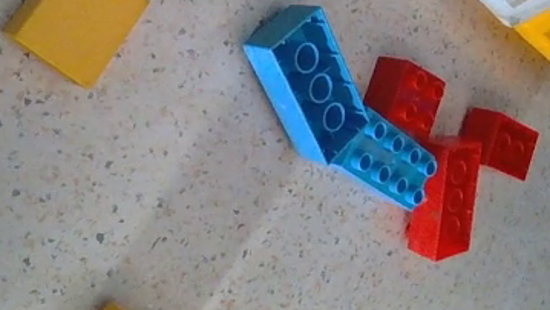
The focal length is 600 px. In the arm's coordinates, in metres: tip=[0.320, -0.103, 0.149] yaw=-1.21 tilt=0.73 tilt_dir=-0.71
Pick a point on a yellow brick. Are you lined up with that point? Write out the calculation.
Yellow brick: at (74, 20)
Spot straight below the gripper: (5, 127)
Error right in the image: about 0.019 m
Error up in the image: about 0.037 m
Image right, in the arm's axes = (cos(yaw), sin(yaw)) = (cos(-1.21), sin(-1.21)) = (0.353, -0.936)
Image up, in the arm's axes = (-sin(yaw), cos(yaw)) = (0.936, 0.353)
Move = error right * image right + error up * image up = 0.019 * (0.353, -0.936) + 0.037 * (0.936, 0.353) = (0.041, -0.005) m
New position = tip + move = (0.320, -0.103) + (0.041, -0.005) = (0.361, -0.108) m
Length of the move = sqrt(0.041^2 + (-0.005)^2) = 0.041 m
Lined up (within 0.02 m)? 0.041 >= 0.02, so no
